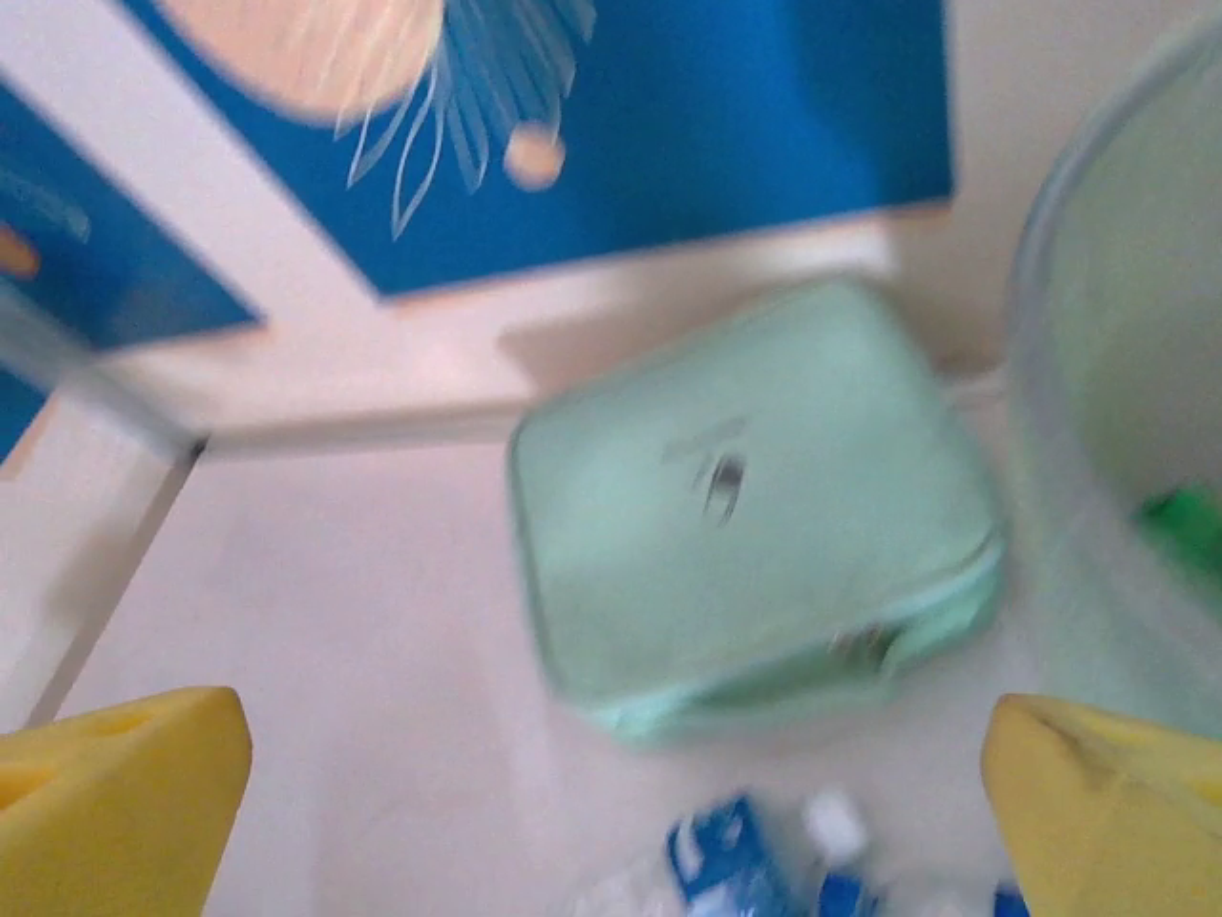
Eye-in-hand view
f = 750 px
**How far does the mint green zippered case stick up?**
approx. 3.6 in

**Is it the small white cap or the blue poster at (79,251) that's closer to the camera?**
the small white cap

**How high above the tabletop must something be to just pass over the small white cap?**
approx. 1.8 in

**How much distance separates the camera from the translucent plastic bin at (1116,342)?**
approx. 9.8 in

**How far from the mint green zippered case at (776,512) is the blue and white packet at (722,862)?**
approx. 6.7 in

